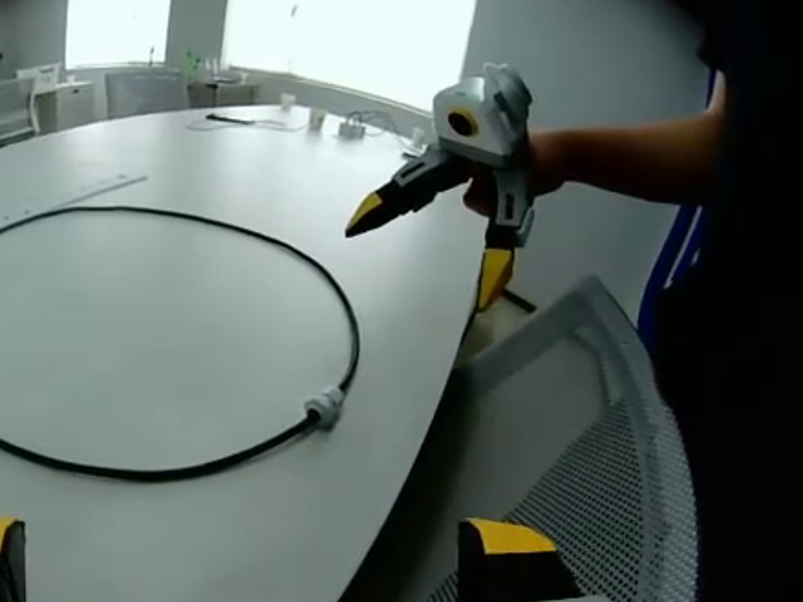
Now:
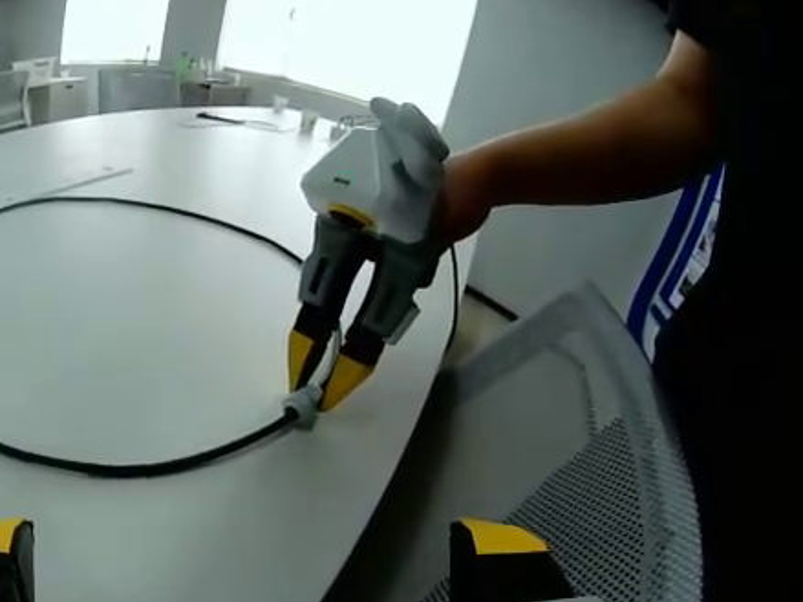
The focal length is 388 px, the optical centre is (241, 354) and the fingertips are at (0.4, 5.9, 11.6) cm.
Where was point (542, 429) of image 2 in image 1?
[554, 422]
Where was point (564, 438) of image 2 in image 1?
[572, 432]
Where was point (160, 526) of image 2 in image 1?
[184, 530]
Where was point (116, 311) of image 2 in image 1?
[137, 321]
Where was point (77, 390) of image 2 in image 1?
[104, 399]
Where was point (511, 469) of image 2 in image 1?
[523, 463]
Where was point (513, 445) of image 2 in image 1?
[526, 439]
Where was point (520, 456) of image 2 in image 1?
[532, 450]
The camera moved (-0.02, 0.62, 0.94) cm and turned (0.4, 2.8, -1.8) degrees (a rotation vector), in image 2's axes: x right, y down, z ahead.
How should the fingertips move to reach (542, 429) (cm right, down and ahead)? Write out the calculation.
In image 1: (554, 422)
Lens distortion: too large to triangulate
Depth by eye ≈ 21.8 cm
Right of the camera ≈ 22.1 cm
Down from the camera ≈ 5.5 cm
Offset = (right, down, depth) - fingertips = (22.1, 5.5, 21.8) - (0.4, 5.9, 11.6) = (21.7, -0.4, 10.2) cm
Between the fingers? no
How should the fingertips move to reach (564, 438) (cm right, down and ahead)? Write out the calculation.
In image 1: (572, 432)
Lens distortion: too large to triangulate
Depth by eye ≈ 19.3 cm
Right of the camera ≈ 22.2 cm
Down from the camera ≈ 5.8 cm
Offset = (right, down, depth) - fingertips = (22.2, 5.8, 19.3) - (0.4, 5.9, 11.6) = (21.8, -0.1, 7.7) cm
Between the fingers? no
